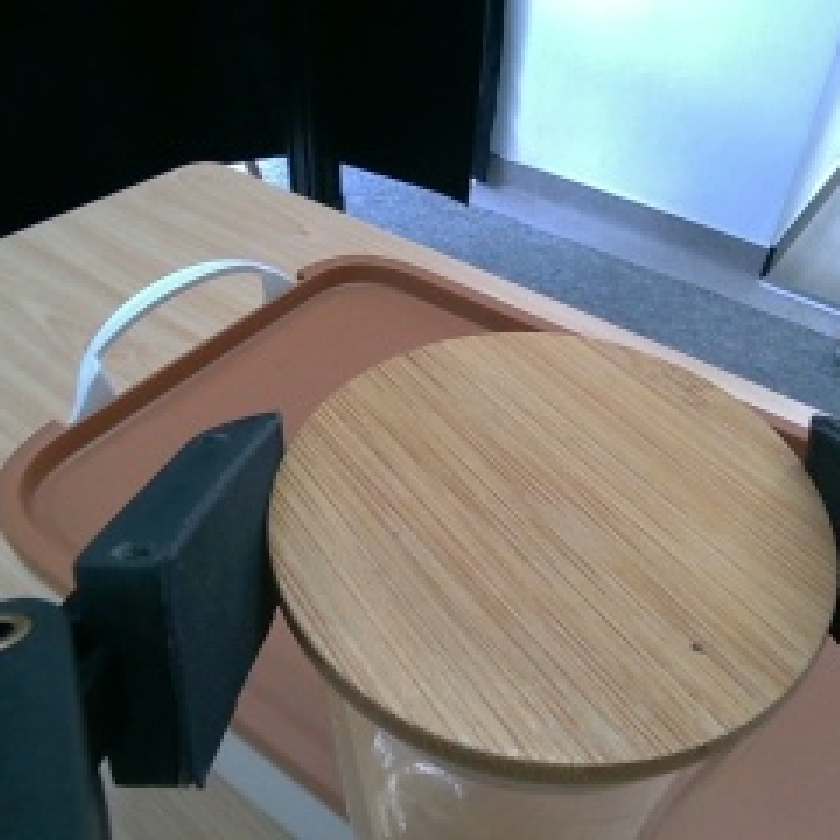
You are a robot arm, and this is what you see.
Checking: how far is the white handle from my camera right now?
Somewhere near 9.4 inches.
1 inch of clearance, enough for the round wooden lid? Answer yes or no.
No.
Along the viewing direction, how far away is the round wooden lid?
2.9 inches.
